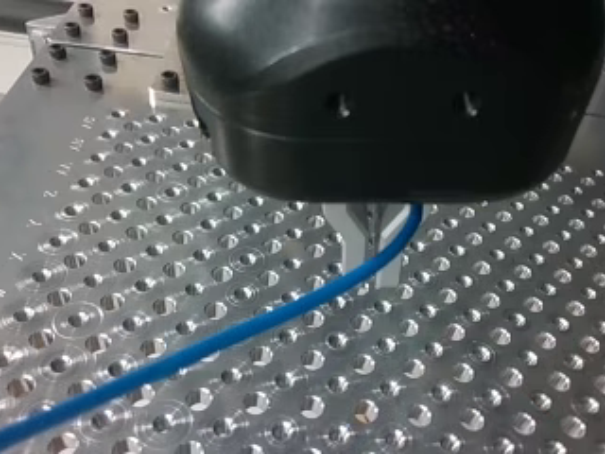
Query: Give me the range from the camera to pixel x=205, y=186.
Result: 290 mm.
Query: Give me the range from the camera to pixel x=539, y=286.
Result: 265 mm.
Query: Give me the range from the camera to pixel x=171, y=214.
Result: 272 mm.
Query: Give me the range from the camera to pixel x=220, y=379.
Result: 211 mm.
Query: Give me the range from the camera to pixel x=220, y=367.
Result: 215 mm.
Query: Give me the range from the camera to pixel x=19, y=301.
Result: 228 mm.
